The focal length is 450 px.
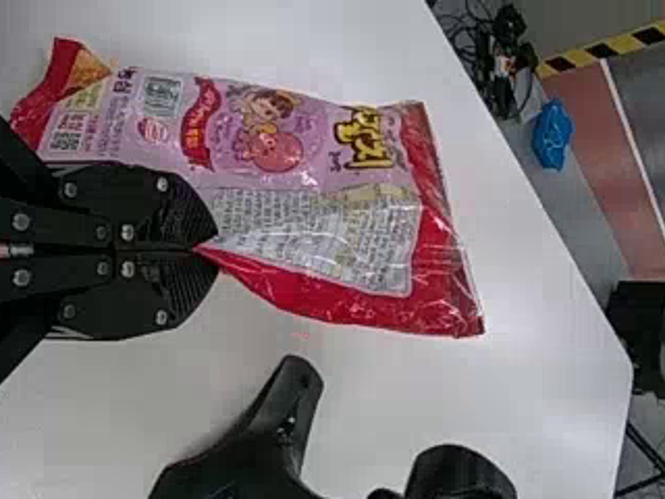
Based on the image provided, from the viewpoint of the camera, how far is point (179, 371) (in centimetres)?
30.6

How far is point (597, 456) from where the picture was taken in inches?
31.13

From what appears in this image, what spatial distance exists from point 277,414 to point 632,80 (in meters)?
4.01

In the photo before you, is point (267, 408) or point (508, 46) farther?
point (508, 46)

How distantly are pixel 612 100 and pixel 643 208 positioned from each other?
3.179 feet

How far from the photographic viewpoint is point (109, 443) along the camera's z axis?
0.907 feet

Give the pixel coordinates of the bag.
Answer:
[275, 156]

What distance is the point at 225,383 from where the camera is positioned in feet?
1.07

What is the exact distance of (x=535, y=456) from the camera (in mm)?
634

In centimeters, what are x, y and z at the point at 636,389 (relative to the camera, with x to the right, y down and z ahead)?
(193.8, 89.5, 275.1)

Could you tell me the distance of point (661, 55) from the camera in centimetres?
384.7

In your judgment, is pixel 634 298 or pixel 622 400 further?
pixel 634 298

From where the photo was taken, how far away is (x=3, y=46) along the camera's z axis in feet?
0.80

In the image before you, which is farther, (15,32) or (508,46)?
(508,46)

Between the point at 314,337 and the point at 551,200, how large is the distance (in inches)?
89.40

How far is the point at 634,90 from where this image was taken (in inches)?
129.69

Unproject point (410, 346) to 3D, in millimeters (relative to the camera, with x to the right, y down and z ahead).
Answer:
(80, 99, 461)

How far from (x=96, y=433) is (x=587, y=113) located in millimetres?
3062
